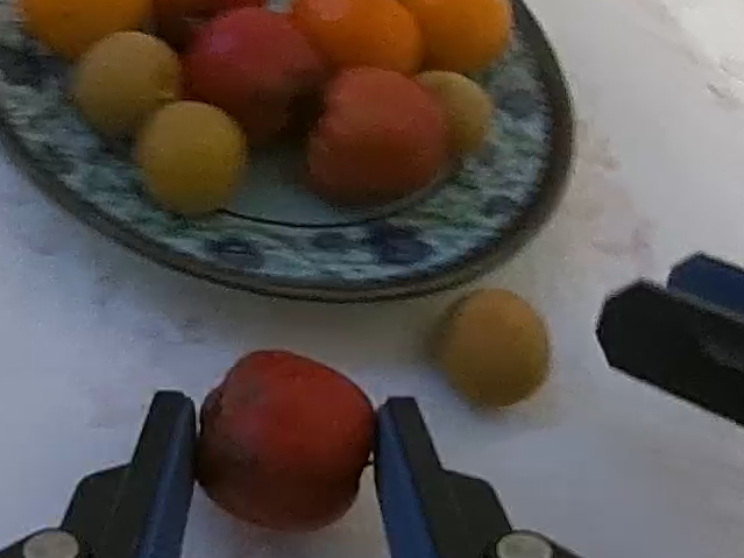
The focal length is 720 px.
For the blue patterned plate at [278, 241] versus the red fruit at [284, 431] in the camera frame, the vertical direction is up.
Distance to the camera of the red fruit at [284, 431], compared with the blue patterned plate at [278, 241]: closer.
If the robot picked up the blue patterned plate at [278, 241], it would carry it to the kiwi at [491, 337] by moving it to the right in the frame.
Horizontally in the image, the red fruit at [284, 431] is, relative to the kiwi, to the left.
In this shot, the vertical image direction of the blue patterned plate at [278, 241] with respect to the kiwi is up.
